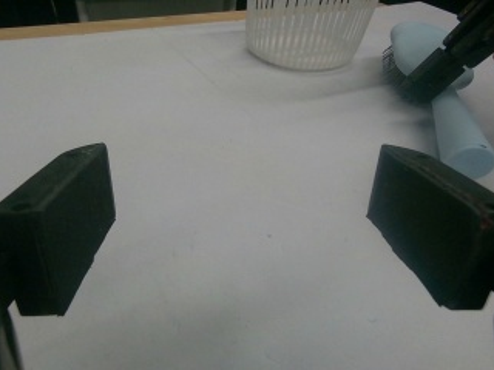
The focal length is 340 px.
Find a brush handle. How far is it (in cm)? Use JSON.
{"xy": [466, 153], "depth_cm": 20.8}
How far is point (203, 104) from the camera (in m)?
0.278
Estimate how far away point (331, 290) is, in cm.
16.0
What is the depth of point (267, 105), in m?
0.287
